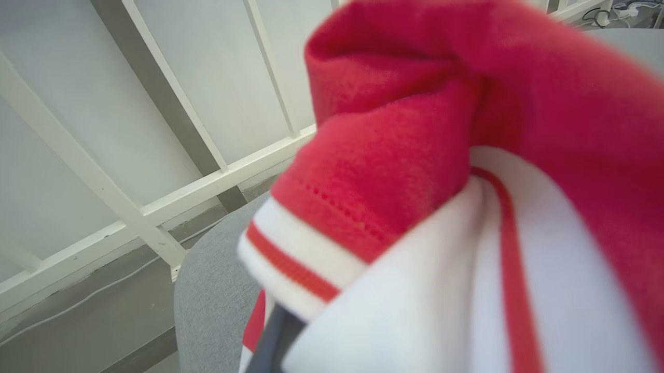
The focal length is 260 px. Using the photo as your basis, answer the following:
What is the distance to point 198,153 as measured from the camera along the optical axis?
0.673 m

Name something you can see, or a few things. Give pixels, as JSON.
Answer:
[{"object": "white railing", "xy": [155, 206]}]

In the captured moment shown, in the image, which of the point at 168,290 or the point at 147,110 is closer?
the point at 168,290

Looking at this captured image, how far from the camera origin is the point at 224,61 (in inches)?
26.53

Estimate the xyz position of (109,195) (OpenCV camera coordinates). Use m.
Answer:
(-0.433, 0.018, 0.479)

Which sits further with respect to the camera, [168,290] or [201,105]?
[201,105]

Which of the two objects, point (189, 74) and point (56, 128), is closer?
point (56, 128)

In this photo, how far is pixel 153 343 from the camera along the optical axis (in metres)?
0.519

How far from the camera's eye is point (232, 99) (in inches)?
28.19

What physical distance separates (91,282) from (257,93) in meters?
0.637

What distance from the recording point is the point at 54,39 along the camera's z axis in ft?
1.626

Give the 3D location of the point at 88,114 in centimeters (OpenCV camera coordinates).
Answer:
(-59.1, -17.5, 59.1)

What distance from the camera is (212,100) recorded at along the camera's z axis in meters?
0.694

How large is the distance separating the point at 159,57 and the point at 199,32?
0.117m

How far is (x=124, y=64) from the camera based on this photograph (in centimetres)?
58.3

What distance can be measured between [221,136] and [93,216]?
1.121 ft

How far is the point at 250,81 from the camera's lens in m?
0.733

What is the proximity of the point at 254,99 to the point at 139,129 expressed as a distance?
316 mm
